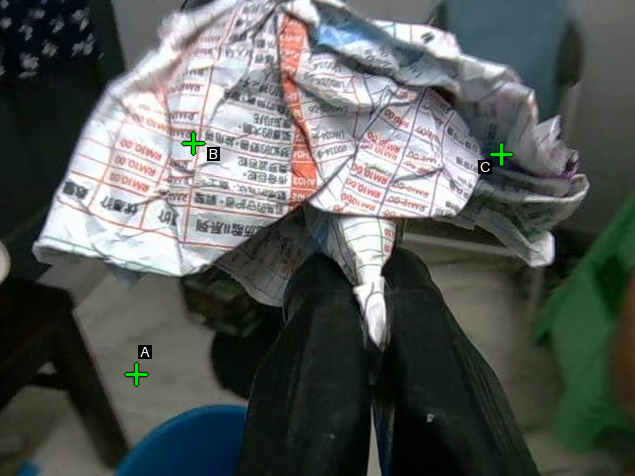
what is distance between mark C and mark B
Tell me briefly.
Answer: I get 0.068 m.
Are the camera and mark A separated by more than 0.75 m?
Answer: yes
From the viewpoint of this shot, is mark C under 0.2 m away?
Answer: yes
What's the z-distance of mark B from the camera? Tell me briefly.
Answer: I'd estimate 0.095 m.
